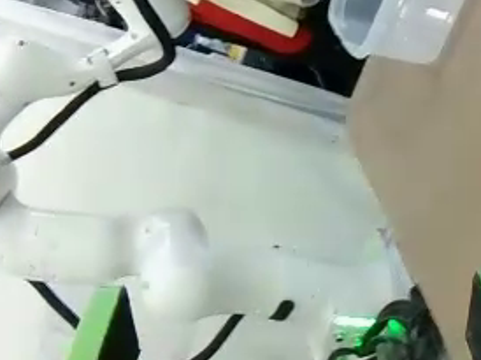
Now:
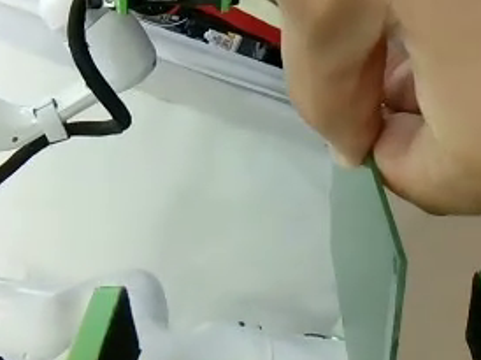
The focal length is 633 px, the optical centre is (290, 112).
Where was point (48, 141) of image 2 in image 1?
[100, 87]
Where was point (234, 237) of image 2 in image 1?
[249, 233]
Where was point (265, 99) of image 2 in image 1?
[269, 103]
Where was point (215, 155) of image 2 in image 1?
[228, 153]
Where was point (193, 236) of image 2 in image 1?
[211, 234]
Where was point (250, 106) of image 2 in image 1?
[257, 107]
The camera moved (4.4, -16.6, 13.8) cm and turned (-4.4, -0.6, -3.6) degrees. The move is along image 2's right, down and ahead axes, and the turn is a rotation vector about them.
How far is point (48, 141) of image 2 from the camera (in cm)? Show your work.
Same point in image 1: (100, 87)
Lens distortion: too large to triangulate
Depth: about 79.1 cm
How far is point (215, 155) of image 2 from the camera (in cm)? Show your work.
Same point in image 1: (228, 153)
Lens distortion: small
Without the rotation = (228, 153) rotated by (4.4, 0.6, 3.6) degrees = (234, 101)
Disparity in y = 101 - 155 = -54 px
Pixels from centre = 101 - 112 = -11 px
Depth = (focal length * move down - pixels from centre * move ahead) / disparity = (633 * (-16.6) - (-11) * 13.8) / (-54) = (-10507.8 - (-151.8)) / (-54) = -10356 / (-54) = 191.8 cm
